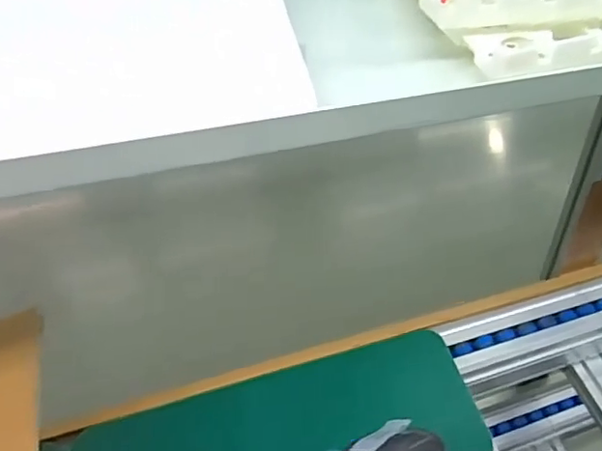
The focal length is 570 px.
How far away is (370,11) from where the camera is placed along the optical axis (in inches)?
16.50

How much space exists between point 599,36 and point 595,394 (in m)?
0.75

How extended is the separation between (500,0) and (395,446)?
1.106 ft

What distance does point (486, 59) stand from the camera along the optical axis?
0.35 m

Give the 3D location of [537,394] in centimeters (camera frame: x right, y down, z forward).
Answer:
(50.5, 36.1, 117.0)

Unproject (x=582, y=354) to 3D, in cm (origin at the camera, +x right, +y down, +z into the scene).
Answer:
(50.4, 23.4, 96.7)

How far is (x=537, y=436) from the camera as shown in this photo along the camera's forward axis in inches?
46.12

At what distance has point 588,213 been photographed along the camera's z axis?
81.1cm

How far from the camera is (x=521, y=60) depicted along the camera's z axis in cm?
33.5

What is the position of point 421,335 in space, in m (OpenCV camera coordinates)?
(0.185, 0.165, 0.851)

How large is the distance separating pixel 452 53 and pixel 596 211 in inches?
22.25

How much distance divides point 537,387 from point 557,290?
36.1 centimetres

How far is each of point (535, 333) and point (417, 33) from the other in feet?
2.12

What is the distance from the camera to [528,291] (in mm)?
902

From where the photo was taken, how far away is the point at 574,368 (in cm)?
94.7

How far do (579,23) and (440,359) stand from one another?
22.17 inches

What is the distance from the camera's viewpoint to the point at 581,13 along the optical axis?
359 millimetres

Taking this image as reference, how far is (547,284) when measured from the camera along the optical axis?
89.6 cm
